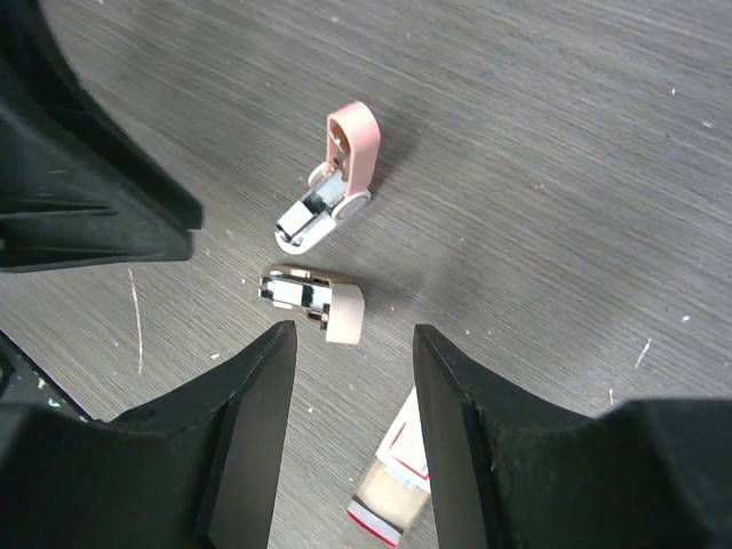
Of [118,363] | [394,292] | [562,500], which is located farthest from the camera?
[118,363]

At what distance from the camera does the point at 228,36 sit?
0.29 meters

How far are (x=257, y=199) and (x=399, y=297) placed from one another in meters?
0.11

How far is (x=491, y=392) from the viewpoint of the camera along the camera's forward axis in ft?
0.28

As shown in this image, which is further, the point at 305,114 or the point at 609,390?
the point at 305,114

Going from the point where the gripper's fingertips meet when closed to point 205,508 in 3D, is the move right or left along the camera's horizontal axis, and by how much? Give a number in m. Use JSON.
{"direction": "left", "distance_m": 0.021}

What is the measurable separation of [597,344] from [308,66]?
0.23 m

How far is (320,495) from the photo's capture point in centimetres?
28.8

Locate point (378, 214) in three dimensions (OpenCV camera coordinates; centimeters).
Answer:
(1.1, -3.8, 26.5)

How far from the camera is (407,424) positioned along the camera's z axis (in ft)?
0.82

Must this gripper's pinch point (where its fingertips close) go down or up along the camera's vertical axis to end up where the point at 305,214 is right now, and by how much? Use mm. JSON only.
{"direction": "up", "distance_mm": 56}

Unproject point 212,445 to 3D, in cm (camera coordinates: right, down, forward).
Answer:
(-2.2, 2.5, 6.8)

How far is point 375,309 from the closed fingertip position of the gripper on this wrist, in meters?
0.12

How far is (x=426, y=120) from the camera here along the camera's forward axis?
25.2 centimetres

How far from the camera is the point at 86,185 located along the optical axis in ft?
0.58

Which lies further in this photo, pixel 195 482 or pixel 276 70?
pixel 276 70

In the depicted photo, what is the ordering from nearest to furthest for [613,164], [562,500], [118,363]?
[562,500] < [613,164] < [118,363]

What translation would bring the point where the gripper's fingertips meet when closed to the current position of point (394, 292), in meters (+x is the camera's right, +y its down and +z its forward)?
(0.022, -0.011, 0.114)

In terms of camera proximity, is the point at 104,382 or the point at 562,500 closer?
the point at 562,500

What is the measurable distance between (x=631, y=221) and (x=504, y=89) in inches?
3.67

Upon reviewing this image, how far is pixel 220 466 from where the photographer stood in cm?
7.2

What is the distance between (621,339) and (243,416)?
0.678 ft

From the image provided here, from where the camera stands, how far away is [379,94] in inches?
10.27

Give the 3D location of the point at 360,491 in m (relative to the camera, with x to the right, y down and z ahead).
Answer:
(0.001, 0.129, 0.273)

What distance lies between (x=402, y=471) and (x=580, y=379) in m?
0.11

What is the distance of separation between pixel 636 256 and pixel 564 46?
0.367ft

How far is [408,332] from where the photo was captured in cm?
26.2
